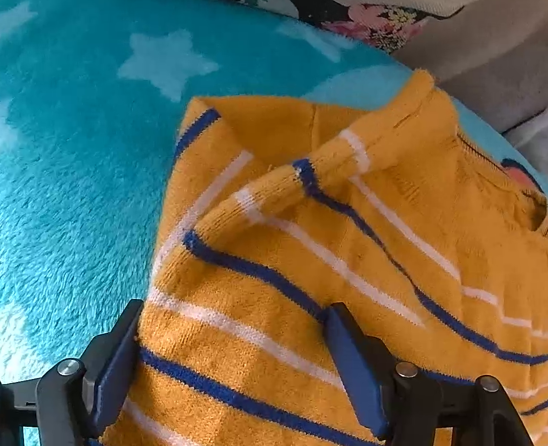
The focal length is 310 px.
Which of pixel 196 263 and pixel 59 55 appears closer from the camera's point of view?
pixel 196 263

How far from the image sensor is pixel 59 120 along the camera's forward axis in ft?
0.356

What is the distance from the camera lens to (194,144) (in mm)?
110

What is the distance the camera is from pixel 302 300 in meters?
0.106

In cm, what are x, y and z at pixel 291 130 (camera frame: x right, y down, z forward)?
(0.8, -4.1, 13.4)

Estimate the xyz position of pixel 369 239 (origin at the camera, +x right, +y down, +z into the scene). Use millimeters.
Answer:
(40, 7, 127)

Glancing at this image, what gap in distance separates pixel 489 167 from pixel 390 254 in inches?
4.46

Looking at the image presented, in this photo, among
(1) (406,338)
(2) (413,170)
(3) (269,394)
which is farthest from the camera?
(2) (413,170)

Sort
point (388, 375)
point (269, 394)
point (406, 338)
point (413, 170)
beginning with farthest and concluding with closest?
1. point (413, 170)
2. point (406, 338)
3. point (269, 394)
4. point (388, 375)

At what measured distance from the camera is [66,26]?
0.402 feet

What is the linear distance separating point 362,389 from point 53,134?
150 mm

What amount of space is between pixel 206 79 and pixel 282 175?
0.067m

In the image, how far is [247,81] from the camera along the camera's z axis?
14.0 cm

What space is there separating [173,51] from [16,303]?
0.137 m

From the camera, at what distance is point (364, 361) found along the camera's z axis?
7.7 centimetres

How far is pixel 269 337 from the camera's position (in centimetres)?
9.5

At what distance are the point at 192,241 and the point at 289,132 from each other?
0.069 m

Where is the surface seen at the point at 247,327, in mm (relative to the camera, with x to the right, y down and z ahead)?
(-8, 33, 93)

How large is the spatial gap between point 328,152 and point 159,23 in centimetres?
11.9

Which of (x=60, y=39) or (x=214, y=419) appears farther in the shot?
(x=60, y=39)

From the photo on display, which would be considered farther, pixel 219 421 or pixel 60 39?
pixel 60 39

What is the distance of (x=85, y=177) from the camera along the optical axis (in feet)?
0.347

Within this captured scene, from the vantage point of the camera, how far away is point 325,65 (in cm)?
15.8
